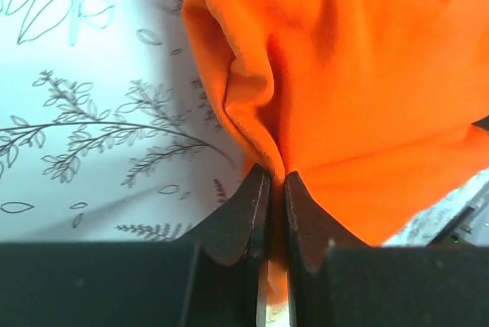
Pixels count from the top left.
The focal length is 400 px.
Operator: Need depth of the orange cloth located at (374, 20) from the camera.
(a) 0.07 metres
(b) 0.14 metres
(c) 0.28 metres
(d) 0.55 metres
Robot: b
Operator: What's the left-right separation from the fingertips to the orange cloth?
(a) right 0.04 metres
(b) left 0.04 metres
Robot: a
